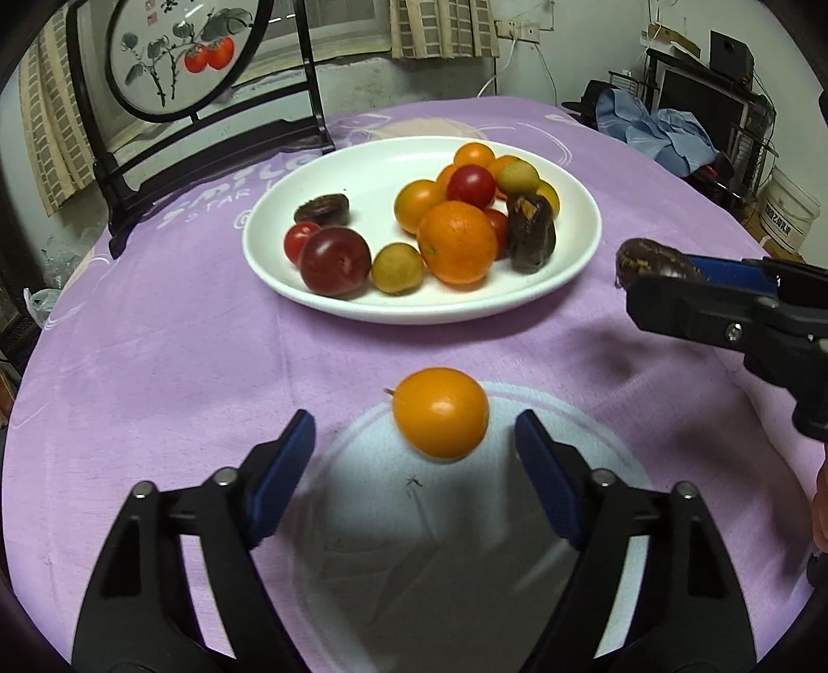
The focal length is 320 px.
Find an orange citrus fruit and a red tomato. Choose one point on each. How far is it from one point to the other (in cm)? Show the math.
Orange citrus fruit: pixel (441, 407), depth: about 11.0 cm
Red tomato: pixel (300, 232), depth: about 17.5 cm
Difference across the image: about 11.5 cm
Depth difference = 17.5 - 11.0 = 6.5 cm
Total distance = sqrt(difference across the image^2 + depth difference^2) = sqrt(11.5^2 + 6.5^2) = 13.2 cm
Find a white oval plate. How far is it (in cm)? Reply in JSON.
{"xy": [372, 171], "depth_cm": 28.4}
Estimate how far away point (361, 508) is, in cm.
11.3
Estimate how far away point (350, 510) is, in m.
0.112
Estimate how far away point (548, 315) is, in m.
0.169
